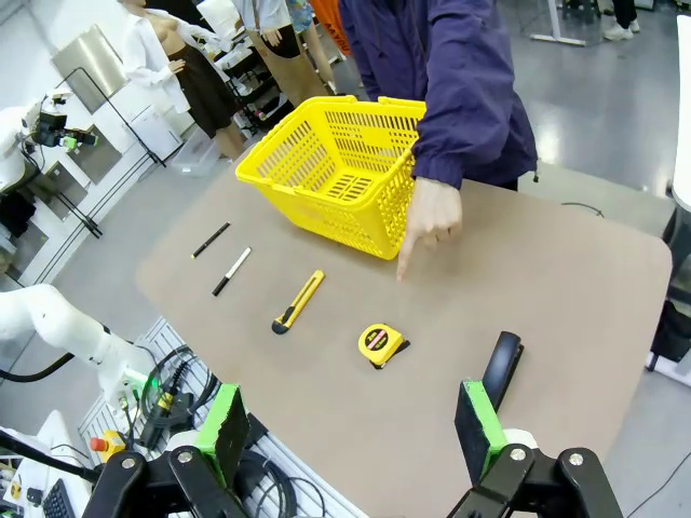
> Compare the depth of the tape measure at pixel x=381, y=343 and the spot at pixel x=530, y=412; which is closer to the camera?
The closer one is the spot at pixel x=530, y=412.
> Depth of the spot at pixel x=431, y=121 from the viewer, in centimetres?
Approximately 52.7 cm.
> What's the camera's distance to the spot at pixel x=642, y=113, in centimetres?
Estimated at 178.7 cm.
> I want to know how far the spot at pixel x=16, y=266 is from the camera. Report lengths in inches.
Maybe 119.4 in.
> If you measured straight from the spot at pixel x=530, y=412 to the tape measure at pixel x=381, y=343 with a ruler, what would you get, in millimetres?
Somewhere around 247 mm.
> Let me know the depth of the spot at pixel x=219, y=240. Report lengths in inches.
Looks like 38.0 in.
